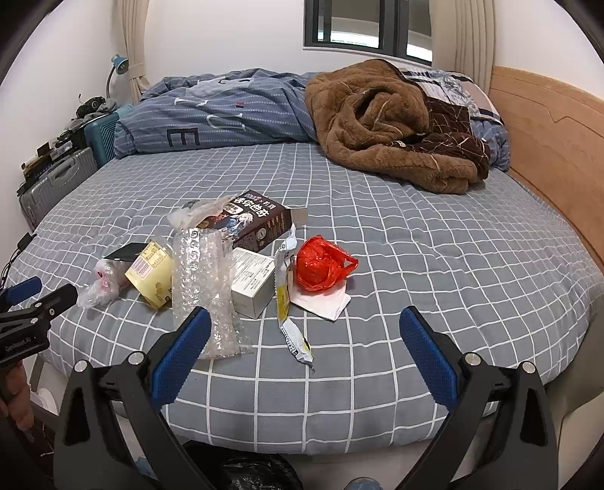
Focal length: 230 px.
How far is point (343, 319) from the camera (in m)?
0.262
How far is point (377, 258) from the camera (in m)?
0.351
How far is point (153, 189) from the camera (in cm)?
53.8
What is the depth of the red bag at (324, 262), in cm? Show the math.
Real size: about 6.6 cm
Opposite edges: (306, 289), (336, 245)
Apparent size = sqrt((336 - 306)^2 + (289 - 245)^2) = 53 px
Distance from the camera = focal length * real size / apparent size = 230 * 6.6 / 53 = 28.6 cm
